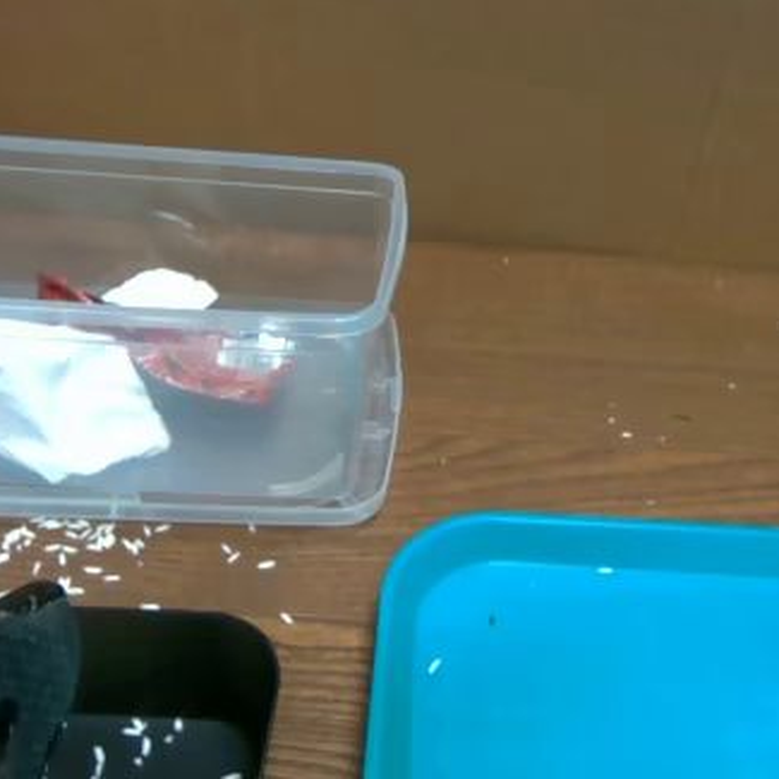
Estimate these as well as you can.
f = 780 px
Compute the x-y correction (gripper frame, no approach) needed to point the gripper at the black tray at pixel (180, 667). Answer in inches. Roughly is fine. 3 inches left; 5 inches down
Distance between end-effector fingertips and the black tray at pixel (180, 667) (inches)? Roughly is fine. 7 inches
